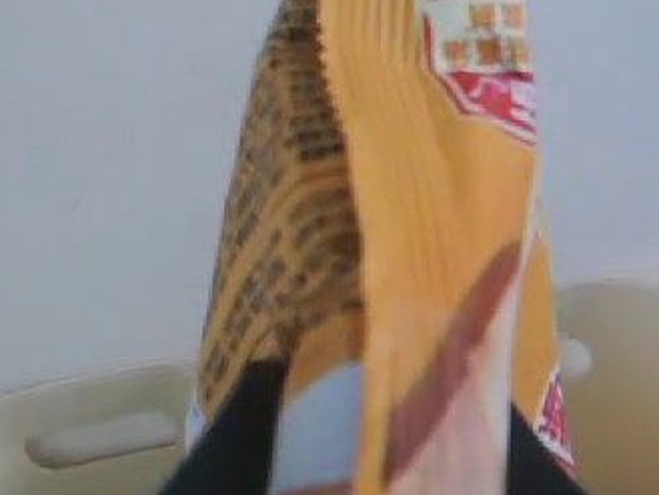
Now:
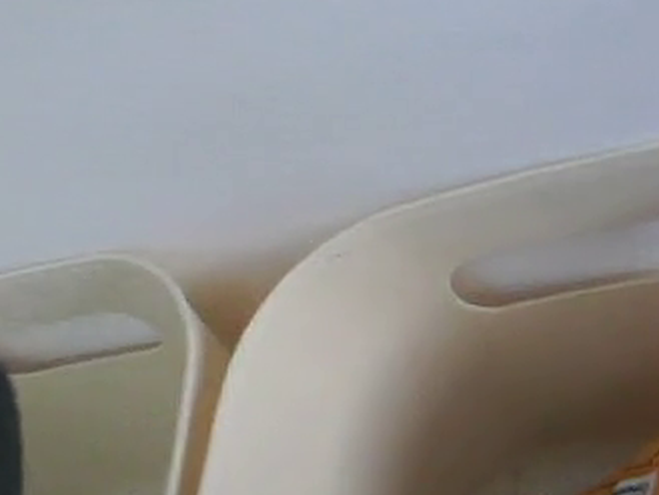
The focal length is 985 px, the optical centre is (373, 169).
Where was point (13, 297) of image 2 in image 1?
[91, 399]
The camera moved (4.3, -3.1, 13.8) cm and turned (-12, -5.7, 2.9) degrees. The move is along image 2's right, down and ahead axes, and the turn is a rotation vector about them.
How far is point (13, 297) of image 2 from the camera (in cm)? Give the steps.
In image 1: (91, 399)
Lens distortion: small
With the camera's turn undone = (91, 399) rotated by (12, 5.7, -2.9) degrees = (207, 197)
Disparity in x = 207 - 13 = 194 px
Pixels from centre = 207 - 373 = -166 px
Depth = (focal length * move right - pixels from centre * move ahead) / disparity = (985 * 4.3 - (-166) * 13.8) / 194 = (4235.5 - (-2290.8)) / 194 = 6526.3 / 194 = 33.6 cm
